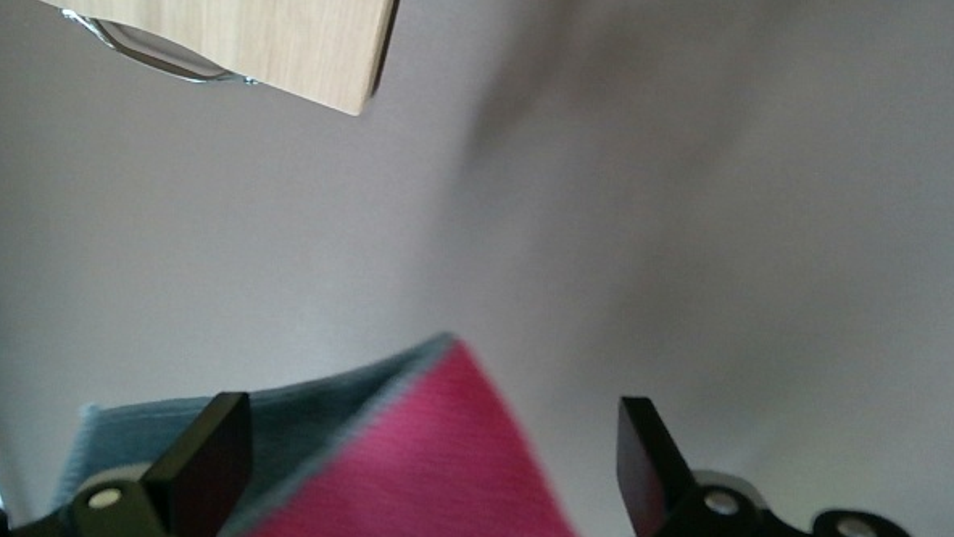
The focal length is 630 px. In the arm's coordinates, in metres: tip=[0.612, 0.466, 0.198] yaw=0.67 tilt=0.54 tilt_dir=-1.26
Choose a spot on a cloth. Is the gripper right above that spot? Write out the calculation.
Cloth: at (397, 462)
Going straight down, the gripper lands at: (534, 81)
Offset right in the picture ≈ -0.009 m
Offset up in the picture ≈ -0.010 m
Picture right, in the arm's axes = (cos(yaw), sin(yaw)) = (cos(0.67), sin(0.67)) = (0.784, 0.621)
Picture up, in the arm's axes = (-sin(yaw), cos(yaw)) = (-0.621, 0.784)
Move = offset right × picture right + offset up × picture up = -0.009 × (0.784, 0.621) + (-0.010) × (-0.621, 0.784) = (-0.001, -0.013) m
Goal = tip + move = (0.612, 0.466) + (-0.001, -0.013) = (0.611, 0.453) m
Distance to move = √((-0.001)² + (-0.013)²) = 0.013 m
Lined up (within 0.02 m)? 0.013 < 0.02, so yes
